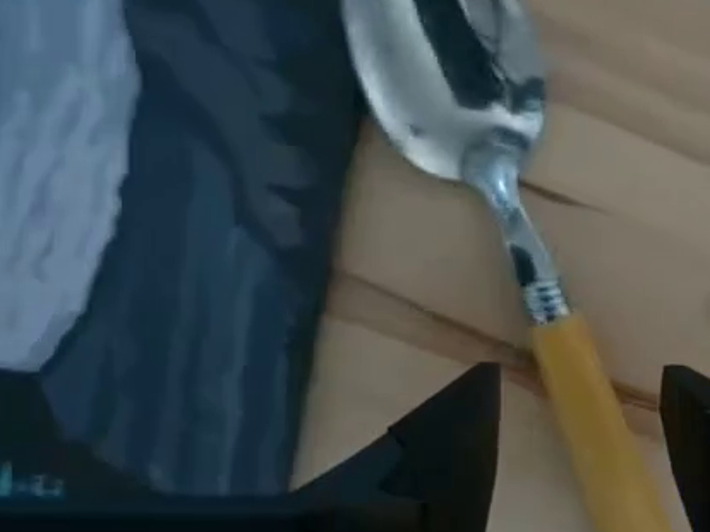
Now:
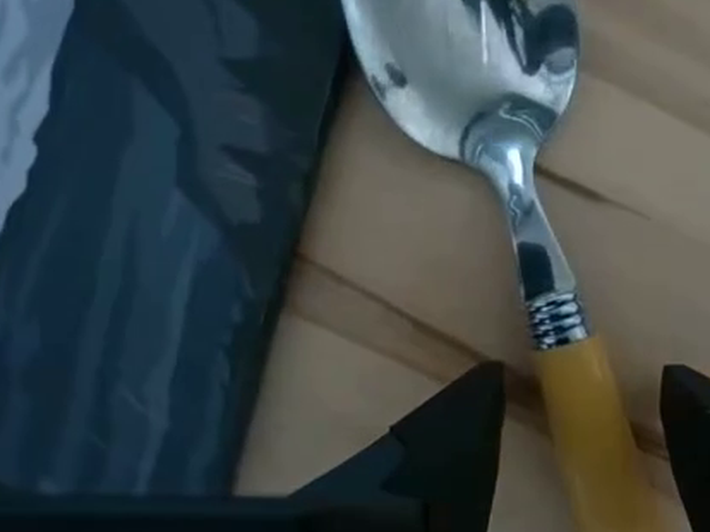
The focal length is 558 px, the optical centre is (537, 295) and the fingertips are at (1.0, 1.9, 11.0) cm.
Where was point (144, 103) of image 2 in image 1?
[201, 156]
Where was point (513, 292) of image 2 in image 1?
[509, 283]
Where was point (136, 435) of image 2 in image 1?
[217, 424]
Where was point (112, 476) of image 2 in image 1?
[202, 458]
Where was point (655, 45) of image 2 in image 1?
[608, 75]
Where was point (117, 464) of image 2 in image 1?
[204, 448]
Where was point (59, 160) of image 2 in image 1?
[138, 209]
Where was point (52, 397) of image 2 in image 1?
[149, 398]
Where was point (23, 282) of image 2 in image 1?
[119, 309]
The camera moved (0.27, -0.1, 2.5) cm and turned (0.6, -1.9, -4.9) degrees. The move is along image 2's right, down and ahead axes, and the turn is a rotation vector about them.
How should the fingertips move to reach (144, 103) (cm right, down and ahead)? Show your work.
Match in image 1: (201, 156)
Lens distortion: small
Without the rotation = (201, 156) rotated by (-0.6, 1.9, 4.9) degrees = (239, 138)
Shift in x = 239 - 144 = 95 px
Pixels from centre = 239 - 537 = -298 px
Depth = (focal length * move right - pixels from centre * move ahead) / shift = (558 * 0.27 - (-298) * 2.5) / 95 = (150.66 - (-745)) / 95 = 895.66 / 95 = 9.4 cm
Right of the camera = (x - centre x) * depth / focal length = (144 - 537) * 9.4 / 558 = -6.6 cm
Down from the camera = (y - centre y) * depth / focal length = (103 - 295) * 9.4 / 558 = -3.2 cm
Offset = (right, down, depth) - fingertips = (-6.6, -3.2, 9.4) - (1.0, 1.9, 11.0) = (-7.6, -5.1, -1.6) cm
Between the fingers? no
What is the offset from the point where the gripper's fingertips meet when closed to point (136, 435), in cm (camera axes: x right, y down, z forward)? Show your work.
Match in image 1: (217, 424)
Lens distortion: small
Without the rotation = (217, 424) rotated by (-0.6, 1.9, 4.9) degrees = (231, 401)
Shift in x = 231 - 136 = 95 px
Pixels from centre = 231 - 537 = -306 px
Depth = (focal length * move right - pixels from centre * move ahead) / shift = (558 * 0.27 - (-306) * 2.5) / 95 = (150.66 - (-765)) / 95 = 915.66 / 95 = 9.6 cm
Right of the camera = (x - centre x) * depth / focal length = (136 - 537) * 9.6 / 558 = -6.9 cm
Down from the camera = (y - centre y) * depth / focal length = (435 - 295) * 9.6 / 558 = 2.4 cm
Offset = (right, down, depth) - fingertips = (-6.9, 2.4, 9.6) - (1.0, 1.9, 11.0) = (-7.9, 0.5, -1.4) cm
Between the fingers? no
